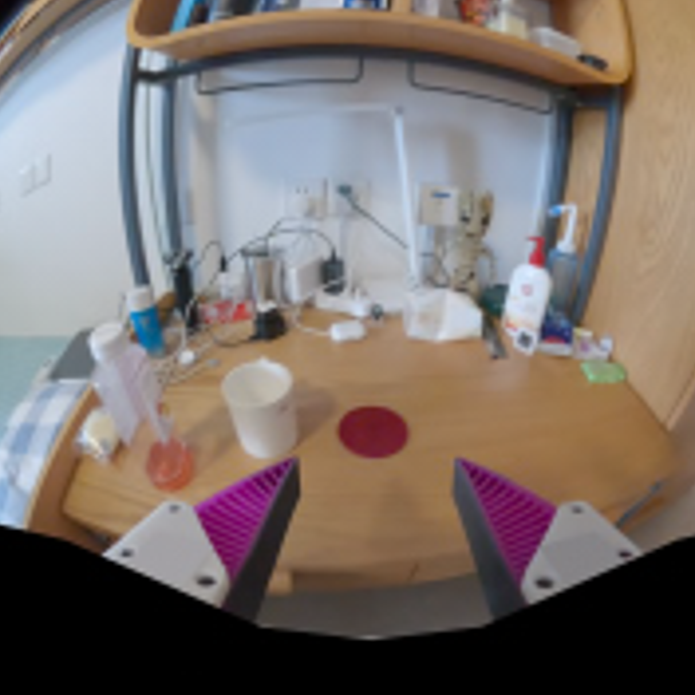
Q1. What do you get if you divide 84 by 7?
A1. Dividing 84 by 7 gives 12.

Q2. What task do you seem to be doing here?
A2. I seem to be getting ready to move the white cup, perhaps onto the round coaster.

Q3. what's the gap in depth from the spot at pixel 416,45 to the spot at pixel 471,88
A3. 15.0 centimetres

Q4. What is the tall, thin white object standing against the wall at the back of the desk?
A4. A desk lamp

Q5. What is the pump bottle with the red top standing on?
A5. The pump bottle with the red top is standing on the wooden desk.

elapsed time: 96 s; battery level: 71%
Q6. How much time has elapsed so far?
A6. 96 seconds

